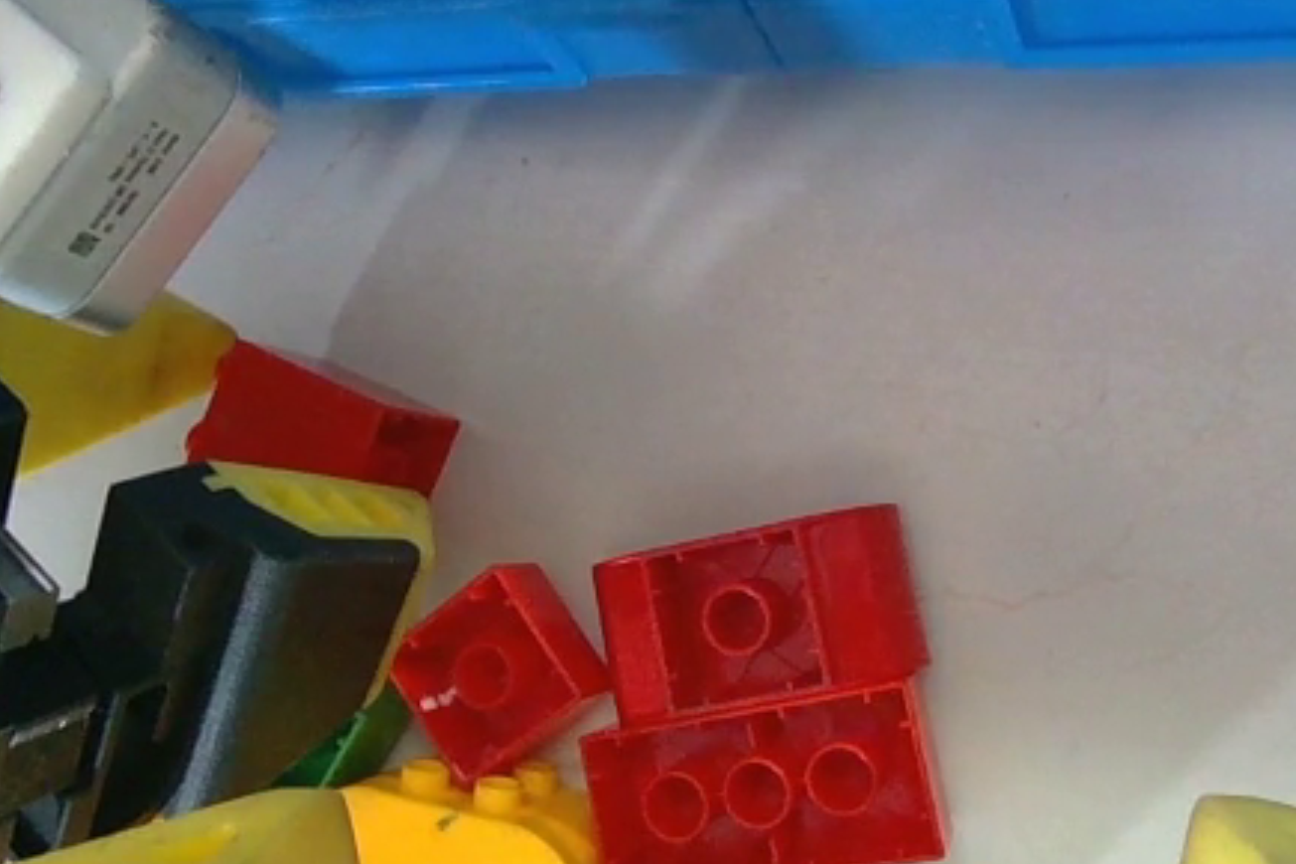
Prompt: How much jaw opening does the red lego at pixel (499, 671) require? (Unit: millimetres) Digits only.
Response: 34

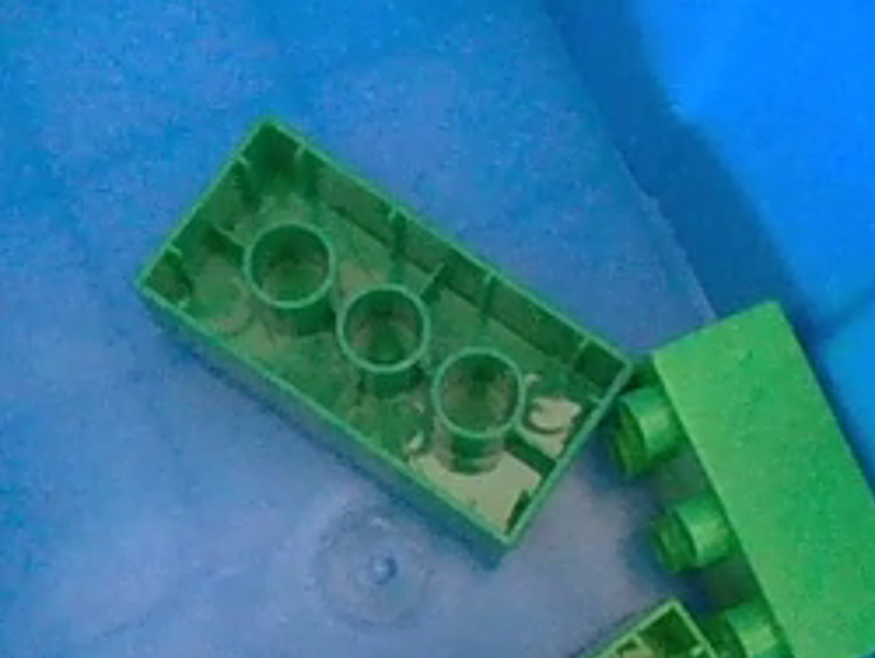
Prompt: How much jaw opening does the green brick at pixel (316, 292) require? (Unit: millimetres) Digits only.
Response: 32

